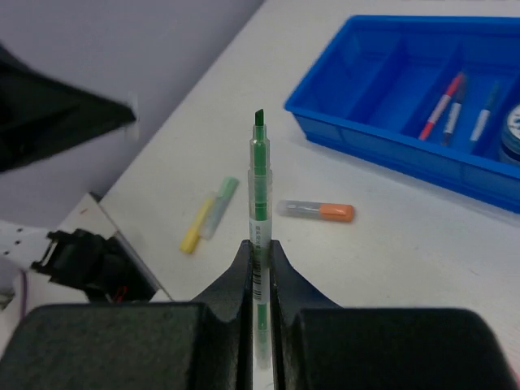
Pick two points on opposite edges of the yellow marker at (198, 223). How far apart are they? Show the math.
Actual size ≈ 11.6 cm
Opposite edges: (184, 252), (214, 192)
Size in the image = √((214 − 184)² + (252 − 192)²) = 67 px
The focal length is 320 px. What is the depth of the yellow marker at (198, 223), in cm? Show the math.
Distance from the camera = focal length × actual size / size in the image = 320 × 11.6 / 67 = 55.4 cm
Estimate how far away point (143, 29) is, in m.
0.701
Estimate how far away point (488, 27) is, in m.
0.384
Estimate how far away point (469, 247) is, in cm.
35.6
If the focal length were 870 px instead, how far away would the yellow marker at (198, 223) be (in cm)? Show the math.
Distance from the camera = focal length × actual size / size in the image = 870 × 11.6 / 67 = 150.6 cm
